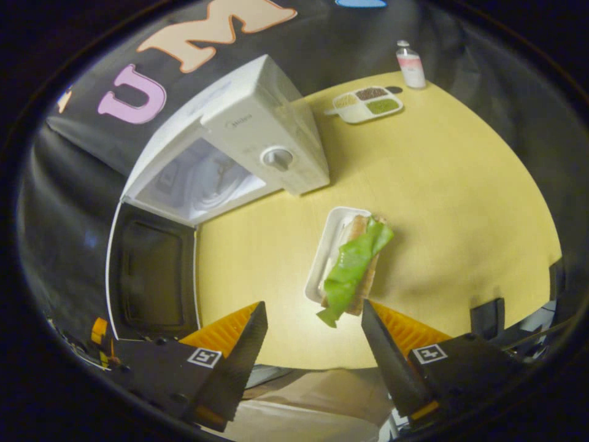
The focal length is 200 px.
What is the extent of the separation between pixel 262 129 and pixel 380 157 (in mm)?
240

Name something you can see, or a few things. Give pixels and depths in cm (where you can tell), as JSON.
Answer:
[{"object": "wooden table", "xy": [470, 209], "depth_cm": 22.3}, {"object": "white rectangular plate", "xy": [328, 245], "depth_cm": 31.6}, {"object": "green lettuce leaf", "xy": [355, 263], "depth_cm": 17.5}, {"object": "white microwave", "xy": [262, 132], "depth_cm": 21.9}, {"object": "small bottle", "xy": [411, 64]}]

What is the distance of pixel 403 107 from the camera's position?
34.2 cm

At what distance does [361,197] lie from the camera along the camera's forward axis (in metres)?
0.332

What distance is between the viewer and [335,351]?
25.4 centimetres

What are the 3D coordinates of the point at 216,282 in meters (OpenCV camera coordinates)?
(-0.197, 0.169, 0.439)

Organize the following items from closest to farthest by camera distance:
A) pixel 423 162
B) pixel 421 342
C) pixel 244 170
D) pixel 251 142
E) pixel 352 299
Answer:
pixel 421 342 → pixel 352 299 → pixel 251 142 → pixel 423 162 → pixel 244 170

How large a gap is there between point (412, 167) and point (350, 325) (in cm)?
32.8

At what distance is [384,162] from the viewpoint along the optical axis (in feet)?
1.078

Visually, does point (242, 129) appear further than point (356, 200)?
No

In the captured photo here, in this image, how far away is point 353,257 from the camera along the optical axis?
178mm

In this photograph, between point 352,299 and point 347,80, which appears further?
point 347,80

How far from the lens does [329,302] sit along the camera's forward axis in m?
0.168

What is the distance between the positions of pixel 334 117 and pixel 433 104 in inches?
10.55

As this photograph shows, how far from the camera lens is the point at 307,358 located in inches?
10.65

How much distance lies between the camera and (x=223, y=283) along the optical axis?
0.427 metres

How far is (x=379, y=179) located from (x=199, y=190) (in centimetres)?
47.1

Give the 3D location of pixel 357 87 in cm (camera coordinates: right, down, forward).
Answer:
(17.4, -45.5, 43.3)
